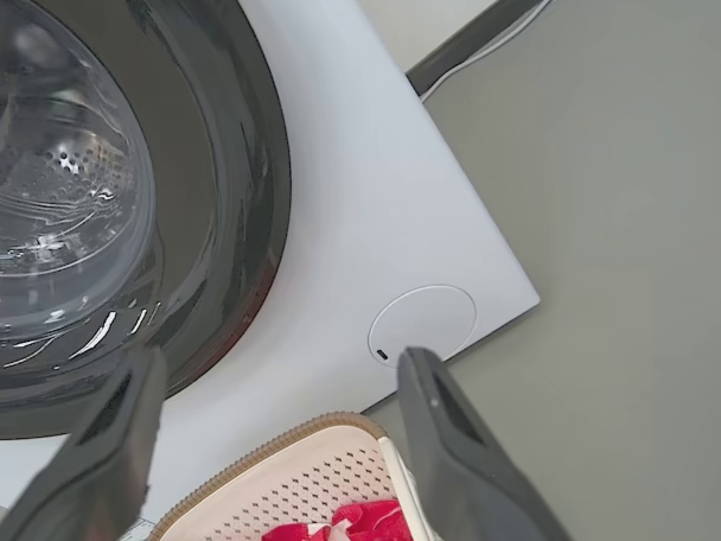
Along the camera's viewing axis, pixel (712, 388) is 17.2 inches out.
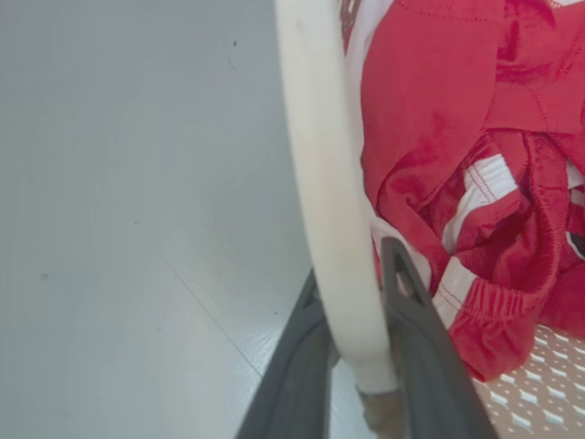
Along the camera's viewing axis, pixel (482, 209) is 6.6 inches out.
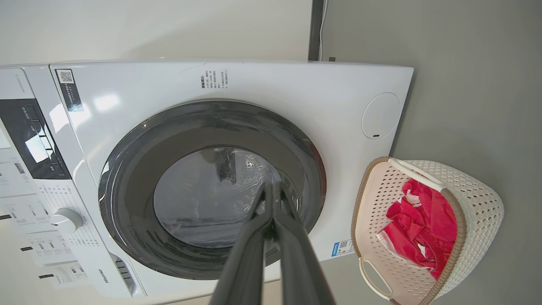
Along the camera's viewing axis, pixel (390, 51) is 19.9 inches out.
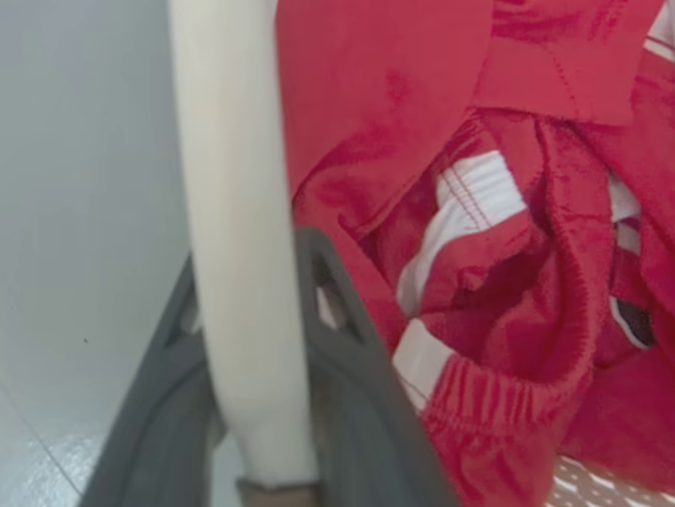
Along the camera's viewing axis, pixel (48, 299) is 7.7 inches out.
